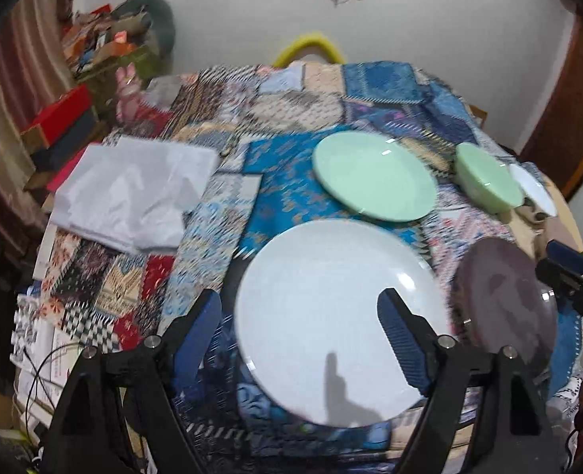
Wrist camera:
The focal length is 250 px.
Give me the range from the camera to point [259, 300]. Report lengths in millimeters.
Estimated at 194 mm.

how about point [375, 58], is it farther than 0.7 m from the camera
Yes

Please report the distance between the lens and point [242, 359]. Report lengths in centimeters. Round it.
19 cm, roughly.

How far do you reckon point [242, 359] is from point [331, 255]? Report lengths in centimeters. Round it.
Best guess: 13 cm.

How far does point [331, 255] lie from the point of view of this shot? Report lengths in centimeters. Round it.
23 cm.

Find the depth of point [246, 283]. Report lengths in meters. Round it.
Somewhere near 0.20 m.

